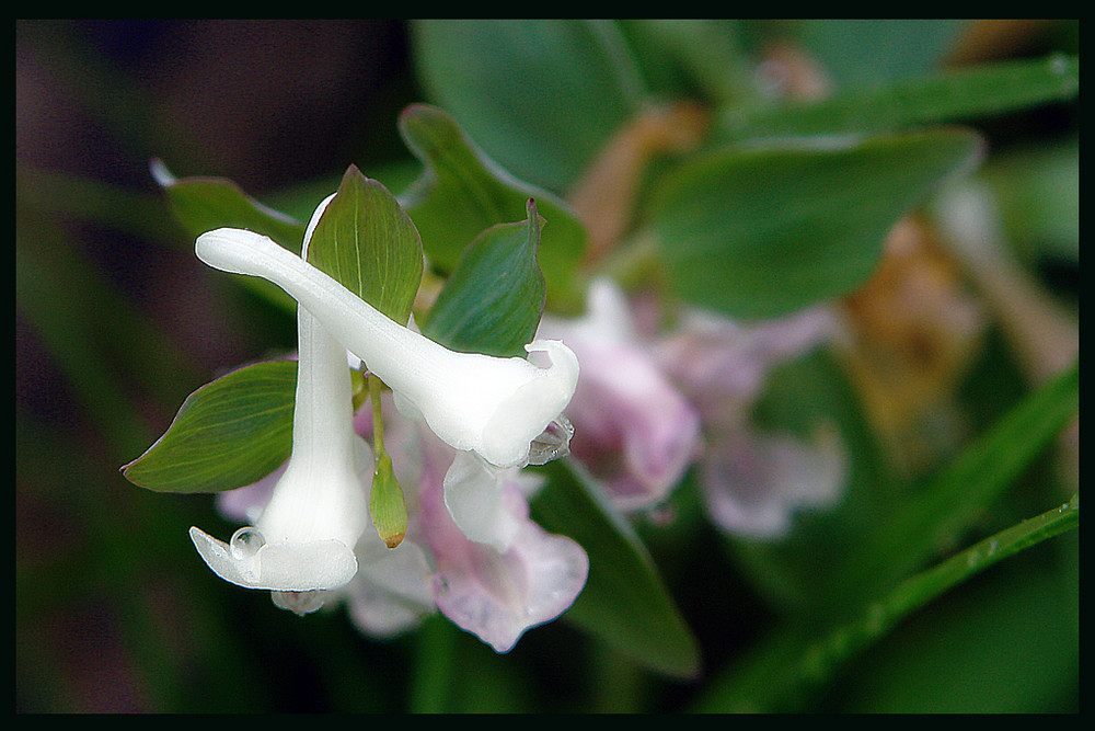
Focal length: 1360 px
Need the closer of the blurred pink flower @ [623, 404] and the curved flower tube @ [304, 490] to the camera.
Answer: curved flower tube
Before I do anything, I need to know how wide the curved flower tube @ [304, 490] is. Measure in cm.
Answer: 0.9
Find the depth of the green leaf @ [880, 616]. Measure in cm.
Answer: 8.5
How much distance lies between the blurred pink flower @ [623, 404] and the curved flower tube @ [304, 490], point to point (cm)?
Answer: 2.6
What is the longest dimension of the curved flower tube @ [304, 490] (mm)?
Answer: 20
